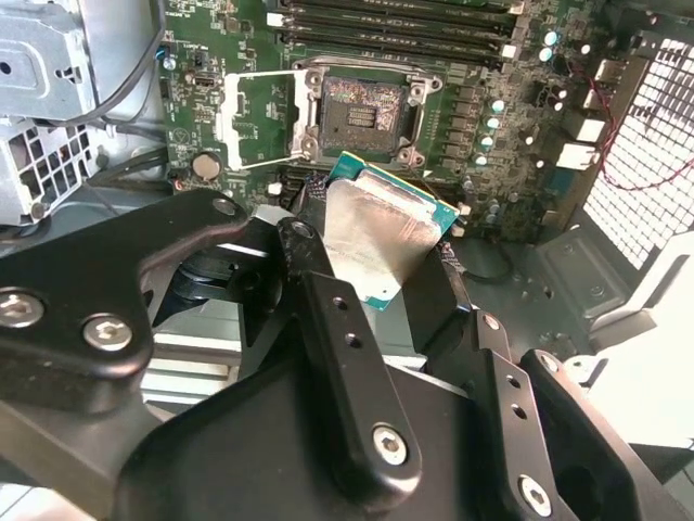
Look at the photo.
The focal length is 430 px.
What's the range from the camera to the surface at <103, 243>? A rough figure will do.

approximately 8cm

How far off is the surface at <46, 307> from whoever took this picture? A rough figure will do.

approximately 6cm

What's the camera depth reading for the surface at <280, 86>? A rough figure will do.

approximately 30cm

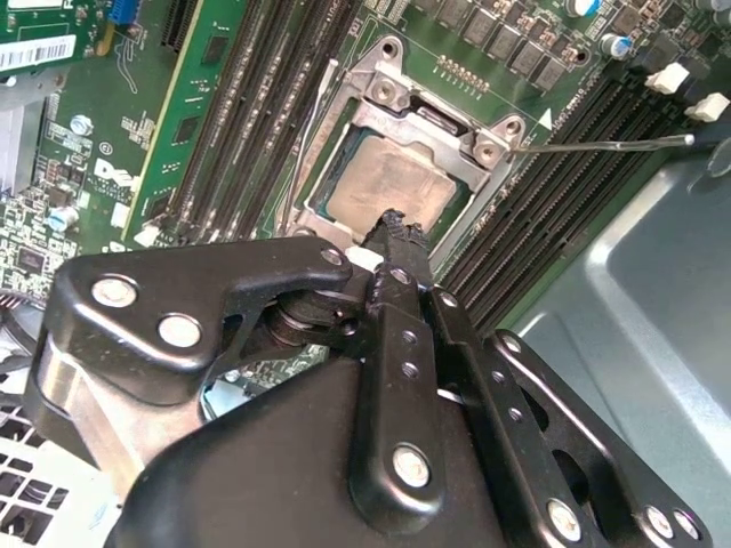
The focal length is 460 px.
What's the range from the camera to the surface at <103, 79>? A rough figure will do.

approximately 17cm

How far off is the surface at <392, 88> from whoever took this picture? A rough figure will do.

approximately 16cm

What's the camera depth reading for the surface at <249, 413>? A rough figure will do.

approximately 7cm

